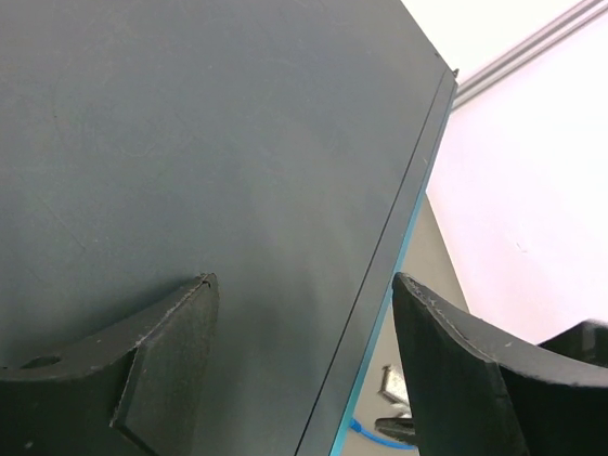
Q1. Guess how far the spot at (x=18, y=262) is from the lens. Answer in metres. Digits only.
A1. 0.116

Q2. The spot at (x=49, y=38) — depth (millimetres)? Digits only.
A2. 141

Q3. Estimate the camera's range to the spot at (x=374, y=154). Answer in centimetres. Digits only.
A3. 24.9

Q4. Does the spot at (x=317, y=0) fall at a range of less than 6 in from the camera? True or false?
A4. False.

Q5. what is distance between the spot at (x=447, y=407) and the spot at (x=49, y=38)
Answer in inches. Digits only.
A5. 6.5

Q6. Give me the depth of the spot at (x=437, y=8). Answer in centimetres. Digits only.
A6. 65.4

